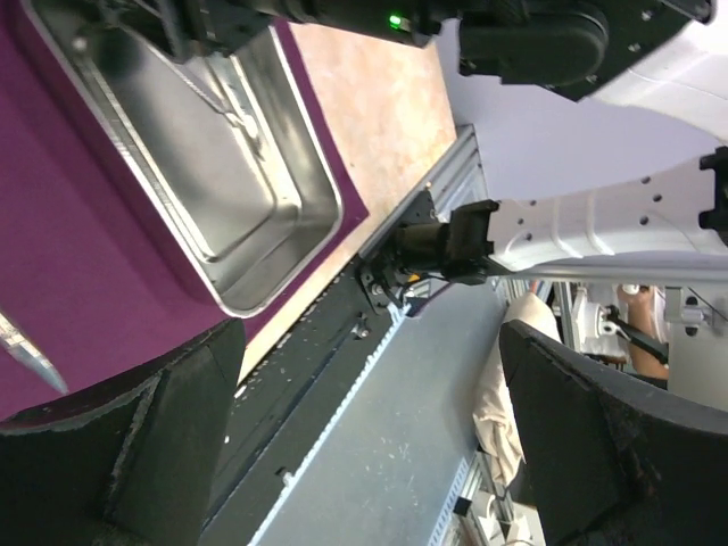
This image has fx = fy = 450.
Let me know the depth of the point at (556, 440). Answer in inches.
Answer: 4.0 inches
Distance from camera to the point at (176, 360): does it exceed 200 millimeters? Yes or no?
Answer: no
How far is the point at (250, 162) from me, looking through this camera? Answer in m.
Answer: 0.376 meters
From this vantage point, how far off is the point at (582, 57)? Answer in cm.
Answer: 16.9 centimeters
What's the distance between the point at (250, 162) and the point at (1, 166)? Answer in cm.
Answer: 17.4 centimeters
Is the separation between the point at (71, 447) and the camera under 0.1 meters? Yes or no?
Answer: yes
